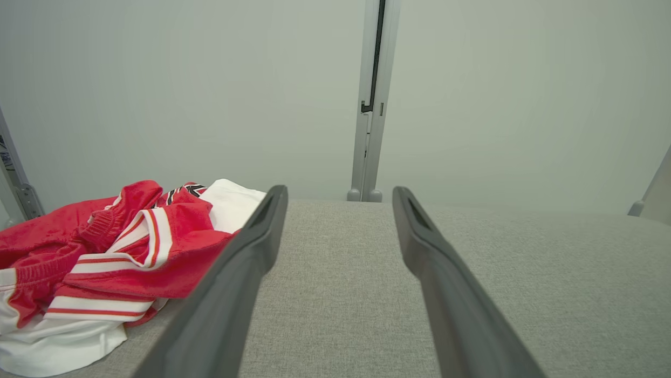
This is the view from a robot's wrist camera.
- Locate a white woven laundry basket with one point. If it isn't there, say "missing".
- missing
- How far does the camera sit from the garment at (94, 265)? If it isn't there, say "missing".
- Approx. 21.4 cm.
